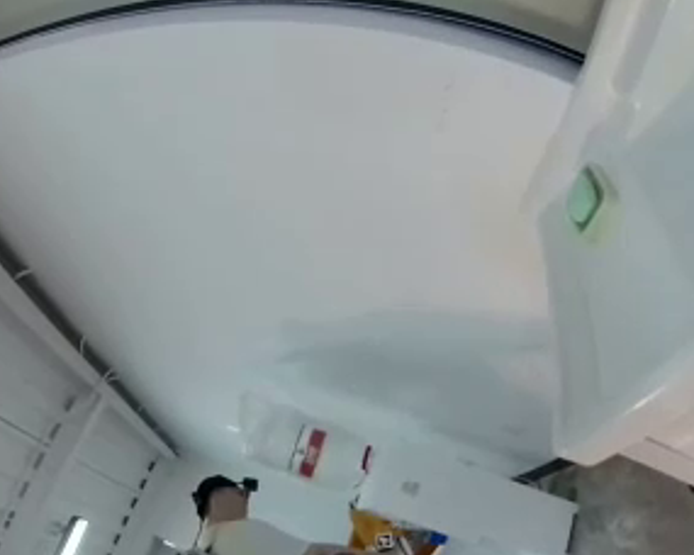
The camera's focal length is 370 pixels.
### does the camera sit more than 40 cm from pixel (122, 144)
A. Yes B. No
A

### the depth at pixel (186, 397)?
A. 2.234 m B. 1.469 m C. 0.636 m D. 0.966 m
A

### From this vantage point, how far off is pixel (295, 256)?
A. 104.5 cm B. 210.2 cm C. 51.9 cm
A

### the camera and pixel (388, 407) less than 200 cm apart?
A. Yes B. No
A

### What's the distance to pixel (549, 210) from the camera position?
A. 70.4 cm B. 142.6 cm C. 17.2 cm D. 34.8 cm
A

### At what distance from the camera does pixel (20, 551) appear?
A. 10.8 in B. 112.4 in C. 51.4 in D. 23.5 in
C

